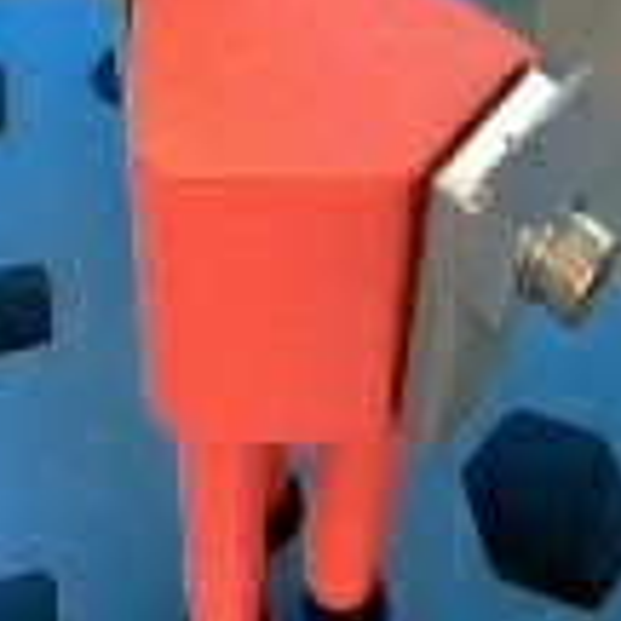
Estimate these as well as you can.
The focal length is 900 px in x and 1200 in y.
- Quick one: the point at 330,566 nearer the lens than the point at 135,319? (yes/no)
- yes
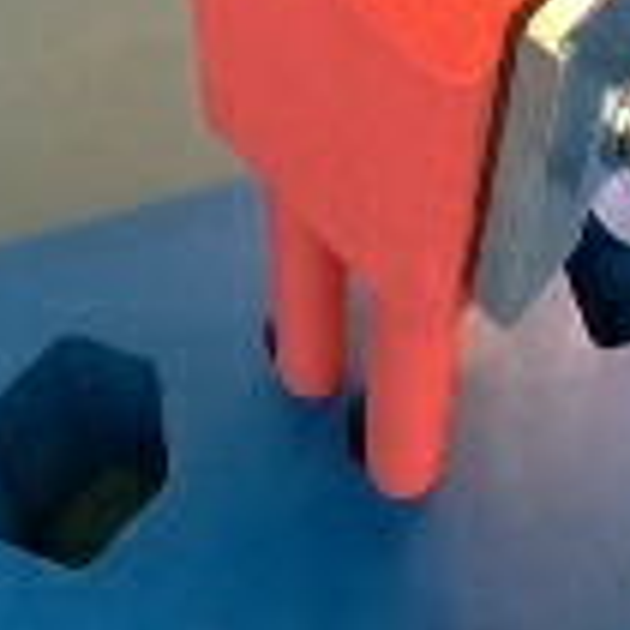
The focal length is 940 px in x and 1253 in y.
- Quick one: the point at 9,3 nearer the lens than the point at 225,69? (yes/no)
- no
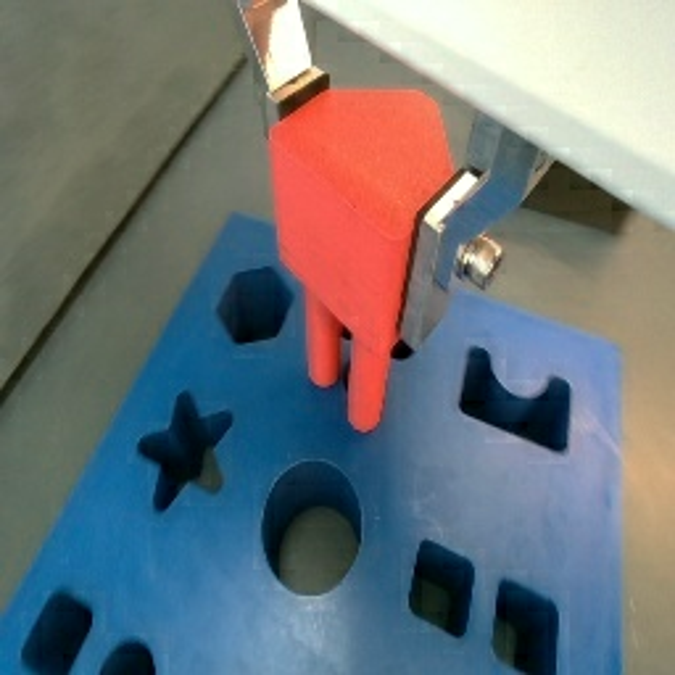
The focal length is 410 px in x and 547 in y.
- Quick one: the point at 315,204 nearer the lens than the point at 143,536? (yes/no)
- yes
